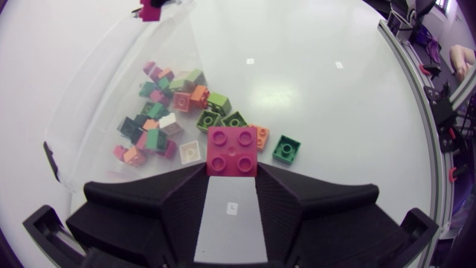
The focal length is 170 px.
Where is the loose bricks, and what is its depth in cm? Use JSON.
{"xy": [286, 149], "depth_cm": 22.9}
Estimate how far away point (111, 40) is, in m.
0.236
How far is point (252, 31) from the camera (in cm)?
39.1
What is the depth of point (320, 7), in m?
0.408
